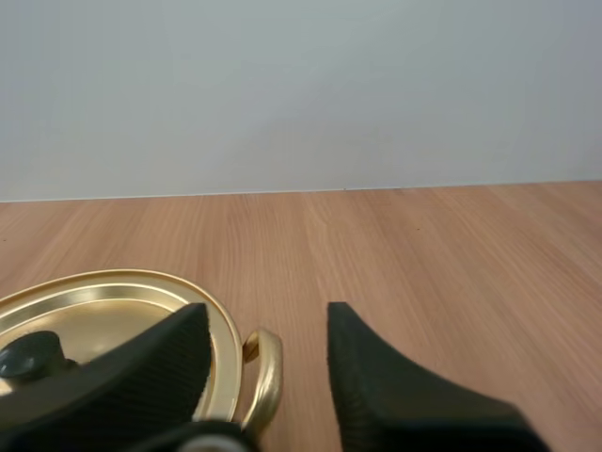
The distance separating the gold pot located at (113,315) and the spot at (510,251) is roughly 37.3cm.
In the comparison between the gold pot located at (113,315) and the spot at (510,251), the closer to the camera is the gold pot located at (113,315).
The vector from the spot at (292,320) to the spot at (388,323) has a length of 7.9cm.
The spot at (90,43) and the spot at (220,239) are 24.2cm apart.
Of the spot at (90,43) and the spot at (530,352), the more remote from the camera is the spot at (90,43).
